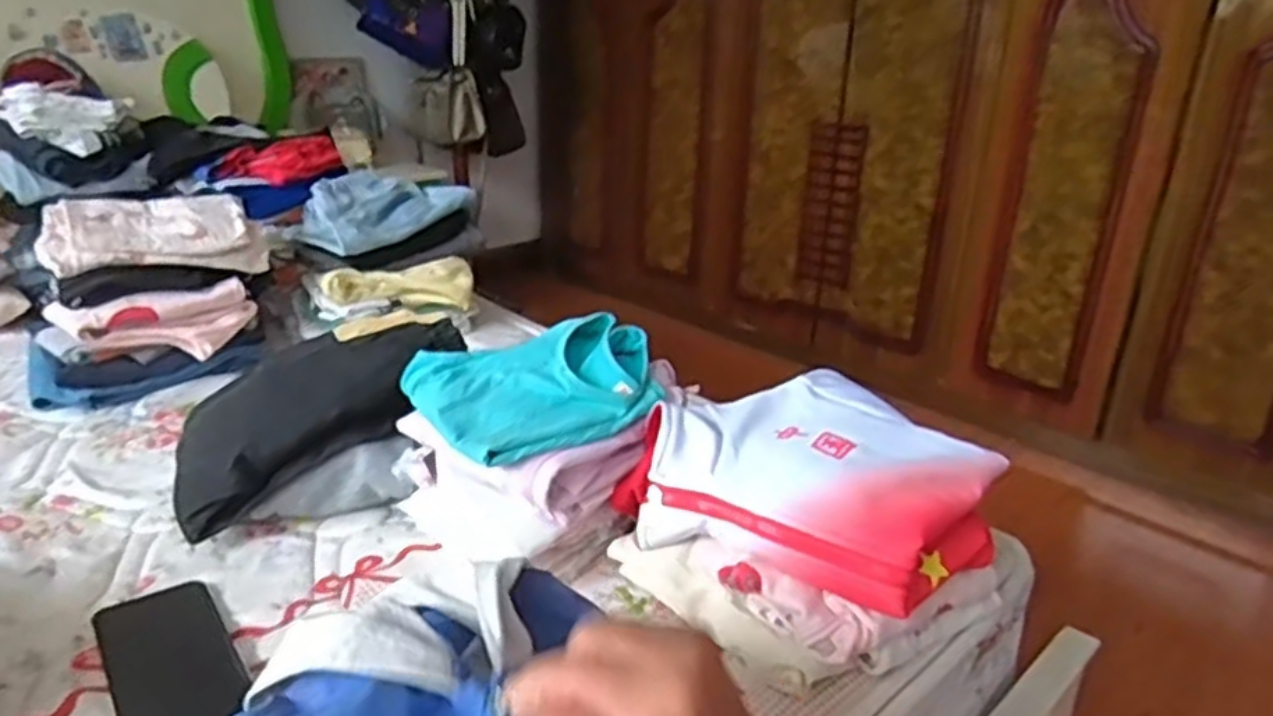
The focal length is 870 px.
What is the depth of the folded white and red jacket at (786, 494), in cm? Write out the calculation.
Endpoints: (646, 438), (992, 535)
Real size ≈ 30.0 cm
Size in pixels = √((992 − 646)² + (535 − 438)²) = 359 px
Depth = focal length × real size ÷ size in pixels = 870 × 30.0 ÷ 359 = 72.7 cm
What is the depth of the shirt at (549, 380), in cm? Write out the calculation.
Endpoints: (403, 393), (649, 341)
Real size ≈ 22.0 cm
Size in pixels = √((649 − 403)² + (393 − 341)²) = 251 px
Depth = focal length × real size ÷ size in pixels = 870 × 22.0 ÷ 251 = 76.3 cm
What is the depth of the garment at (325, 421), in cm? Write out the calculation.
Endpoints: (172, 491), (460, 332)
Real size ≈ 32.2 cm
Size in pixels = √((460 − 172)² + (491 − 332)²) = 329 px
Depth = focal length × real size ÷ size in pixels = 870 × 32.2 ÷ 329 = 85.1 cm
